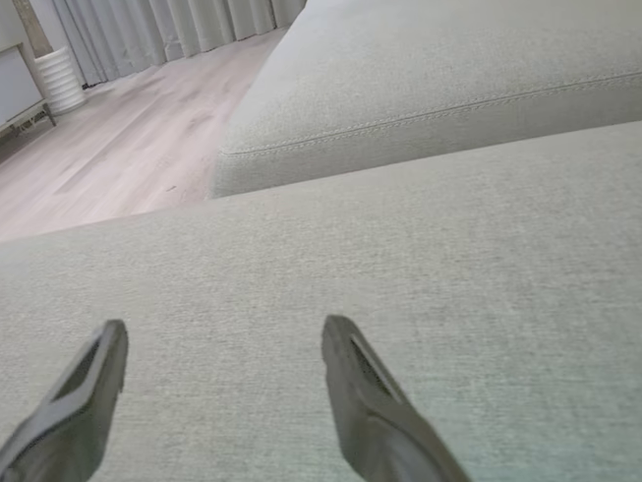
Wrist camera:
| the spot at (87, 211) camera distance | 1.47 m. |
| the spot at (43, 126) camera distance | 2.93 m. |
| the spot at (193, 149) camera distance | 1.73 m. |
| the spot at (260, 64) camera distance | 2.68 m. |
